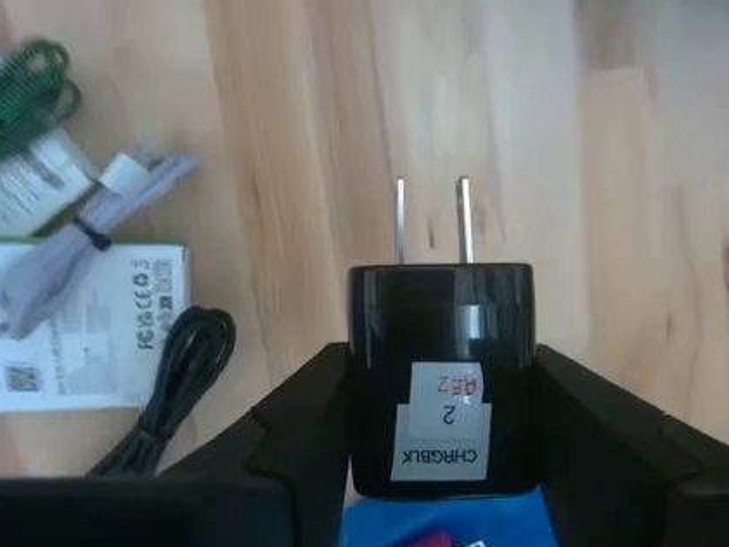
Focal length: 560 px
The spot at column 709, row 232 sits 11.5in from the camera.
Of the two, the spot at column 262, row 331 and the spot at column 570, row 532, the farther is the spot at column 262, row 331.
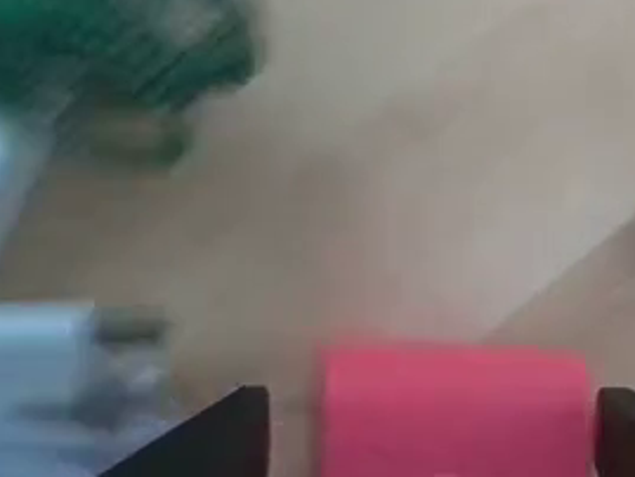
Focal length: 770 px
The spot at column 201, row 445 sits 3.3in from the camera.
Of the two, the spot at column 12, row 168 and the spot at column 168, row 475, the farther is the spot at column 12, row 168.
